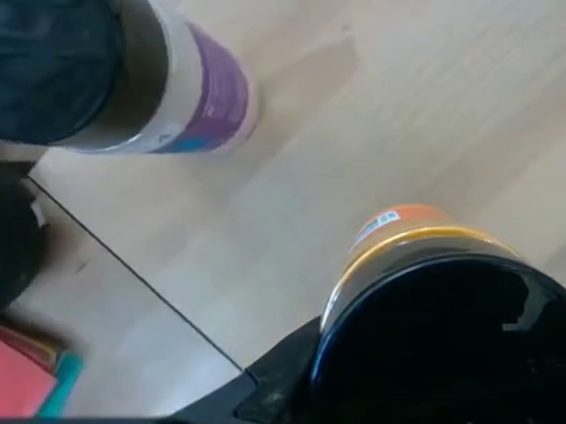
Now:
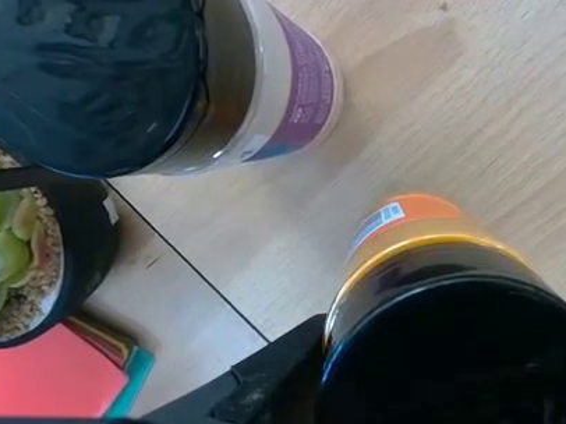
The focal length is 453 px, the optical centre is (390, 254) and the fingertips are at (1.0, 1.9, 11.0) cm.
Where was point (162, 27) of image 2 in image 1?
[85, 24]
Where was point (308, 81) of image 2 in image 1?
[220, 83]
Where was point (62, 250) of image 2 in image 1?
out of view
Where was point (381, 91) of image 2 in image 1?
[293, 98]
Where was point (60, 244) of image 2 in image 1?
out of view
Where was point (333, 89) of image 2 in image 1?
[248, 95]
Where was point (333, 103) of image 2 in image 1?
[249, 108]
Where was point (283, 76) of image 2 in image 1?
[195, 74]
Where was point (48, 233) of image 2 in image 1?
out of view
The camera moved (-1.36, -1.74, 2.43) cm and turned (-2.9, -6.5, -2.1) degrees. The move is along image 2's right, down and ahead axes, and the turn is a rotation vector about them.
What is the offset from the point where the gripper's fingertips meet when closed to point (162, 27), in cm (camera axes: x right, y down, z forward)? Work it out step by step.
In image 1: (85, 24)
Lens distortion: small
Corrected for the turn = (85, 24) rotated by (2.9, 6.5, 2.1) degrees = (156, 1)
Shift in y = 1 − 27 = -26 px
Pixels from centre = 1 − 254 = -253 px
Depth = (focal length × move down − pixels from centre × move ahead) ÷ shift = (453 × (-1.74) − (-253) × 2.43) ÷ (-26) = (-788.22 − (-614.79)) ÷ (-26) = -173.43 ÷ (-26) = 6.7 cm
Right of the camera = (x − centre x) × depth ÷ focal length = (162 − 390) × 6.7 ÷ 453 = -3.4 cm
Down from the camera = (y − centre y) × depth ÷ focal length = (27 − 254) × 6.7 ÷ 453 = -3.4 cm
From the fingertips = (right, down, depth) − fingertips = (-3.4, -3.4, 6.7) − (1.0, 1.9, 11.0) = (-4.4, -5.3, -4.3) cm
Would the fingertips close on that exact spot? no
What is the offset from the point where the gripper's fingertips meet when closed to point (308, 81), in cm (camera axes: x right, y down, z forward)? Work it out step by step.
In image 1: (220, 83)
Lens distortion: small
Corrected for the turn = (220, 83) rotated by (2.9, 6.5, 2.1) degrees = (280, 58)
Shift in x = 280 − 308 = -28 px
Pixels from centre = 280 − 390 = -110 px
Depth = (focal length × move right − pixels from centre × move ahead) ÷ shift = (453 × (-1.36) − (-110) × 2.43) ÷ (-28) = (-616.08 − (-267.3)) ÷ (-28) = -348.78 ÷ (-28) = 12.5 cm
Right of the camera = (x − centre x) × depth ÷ focal length = (308 − 390) × 12.5 ÷ 453 = -2.3 cm
Down from the camera = (y − centre y) × depth ÷ focal length = (81 − 254) × 12.5 ÷ 453 = -4.8 cm
From the fingertips = (right, down, depth) − fingertips = (-2.3, -4.8, 12.5) − (1.0, 1.9, 11.0) = (-3.3, -6.7, 1.5) cm
Would the fingertips close on that exact spot? no
